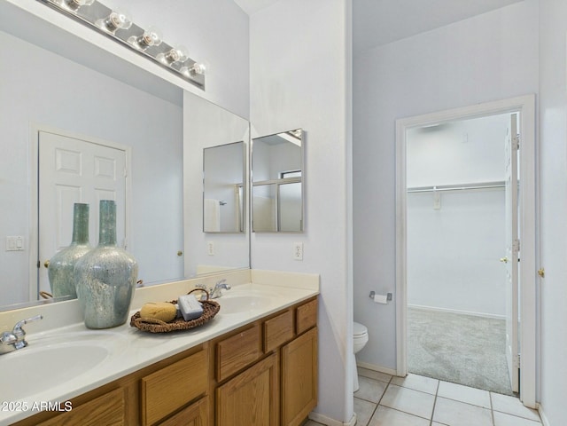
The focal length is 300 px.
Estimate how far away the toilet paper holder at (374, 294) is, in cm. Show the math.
Endpoints: (368, 295), (392, 297)
Real span ≈ 20.3 cm
Apparent span = √((392 - 368)² + (297 - 295)²) = 24 px
Depth = focal length · real span / apparent span = 300 · 20.3 / 24 = 253.8 cm
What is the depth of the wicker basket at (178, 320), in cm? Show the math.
Endpoints: (140, 331), (215, 300)
Real span ≈ 30.7 cm
Apparent span = √((215 - 140)² + (331 - 300)²) = 81 px
Depth = focal length · real span / apparent span = 300 · 30.7 / 81 = 113.7 cm
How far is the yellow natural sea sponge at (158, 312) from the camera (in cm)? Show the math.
Endpoints: (140, 309), (177, 314)
Real span ≈ 14.6 cm
Apparent span = √((177 - 140)² + (314 - 309)²) = 37 px
Depth = focal length · real span / apparent span = 300 · 14.6 / 37 = 118.4 cm
